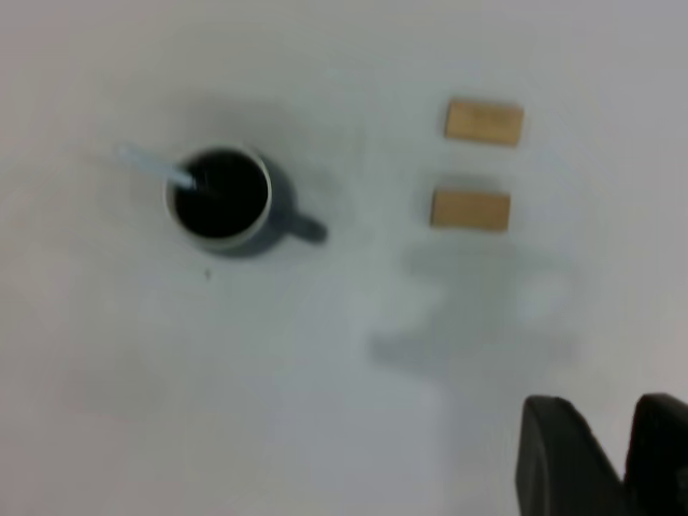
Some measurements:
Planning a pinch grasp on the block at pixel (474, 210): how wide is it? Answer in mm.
The breadth of the block at pixel (474, 210) is about 27 mm.
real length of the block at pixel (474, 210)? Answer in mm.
Based on the photo, the length of the block at pixel (474, 210) is estimated at 59 mm.
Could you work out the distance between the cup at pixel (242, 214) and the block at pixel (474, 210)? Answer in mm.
Straight-line distance, the cup at pixel (242, 214) to the block at pixel (474, 210): 189 mm.
